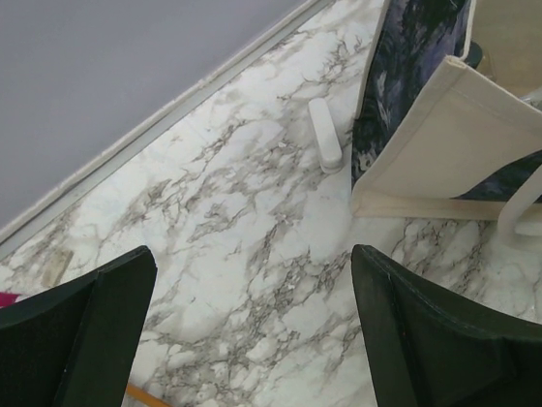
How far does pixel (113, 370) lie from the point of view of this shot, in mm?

Around 110 mm.

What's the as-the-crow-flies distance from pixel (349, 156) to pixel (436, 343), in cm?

Around 47.8 cm.

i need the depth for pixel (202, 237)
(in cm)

Around 51.8 cm.

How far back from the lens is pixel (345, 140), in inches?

Around 21.6 in.

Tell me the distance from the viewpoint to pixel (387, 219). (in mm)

Around 502 mm.

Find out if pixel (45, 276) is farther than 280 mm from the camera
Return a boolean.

True

